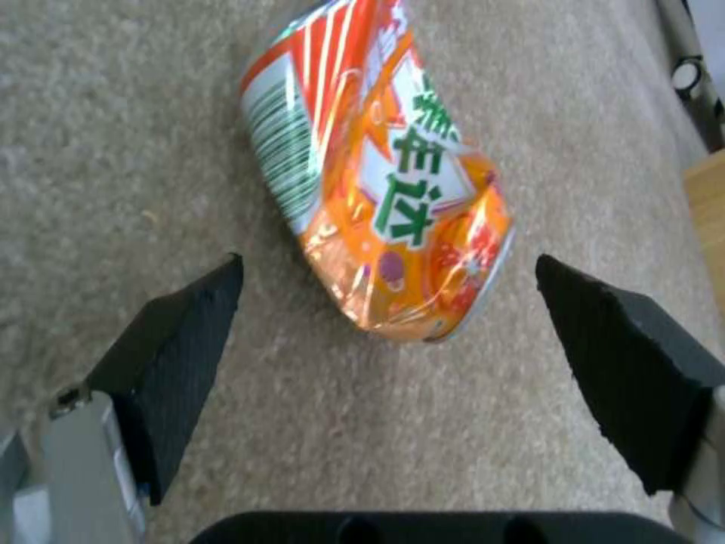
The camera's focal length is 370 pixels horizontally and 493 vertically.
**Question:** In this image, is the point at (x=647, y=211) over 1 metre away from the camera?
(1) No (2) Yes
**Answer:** (1) No

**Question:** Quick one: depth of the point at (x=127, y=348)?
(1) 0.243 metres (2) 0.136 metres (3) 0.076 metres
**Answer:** (3) 0.076 metres

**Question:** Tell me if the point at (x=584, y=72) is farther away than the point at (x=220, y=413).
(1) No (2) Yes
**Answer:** (2) Yes

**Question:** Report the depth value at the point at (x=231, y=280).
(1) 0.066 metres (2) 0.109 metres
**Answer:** (2) 0.109 metres

